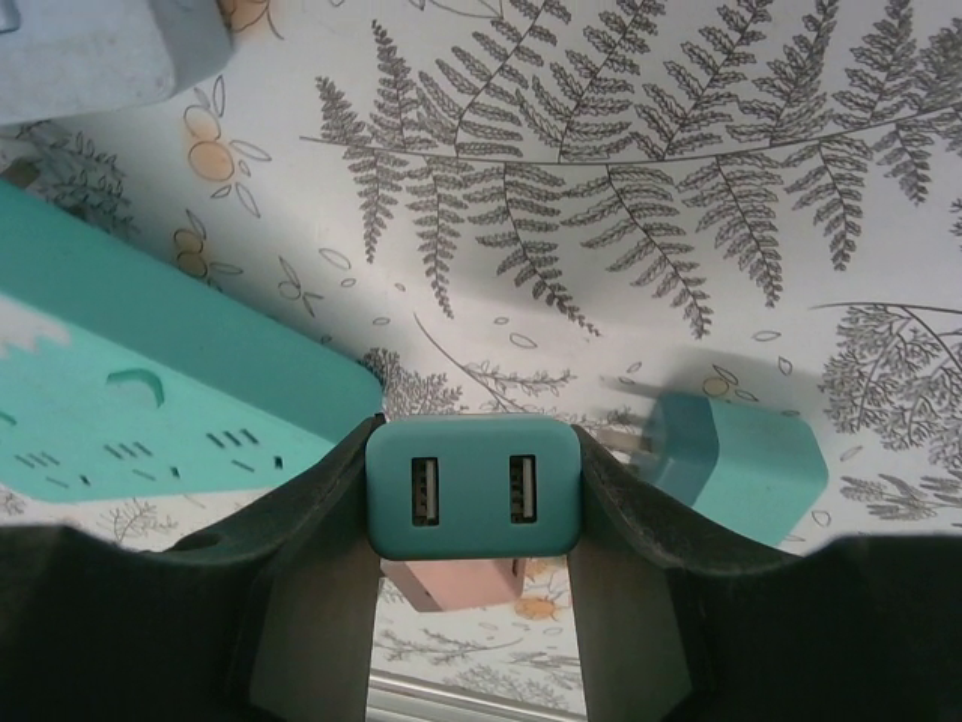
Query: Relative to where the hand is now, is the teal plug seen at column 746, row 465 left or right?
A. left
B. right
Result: B
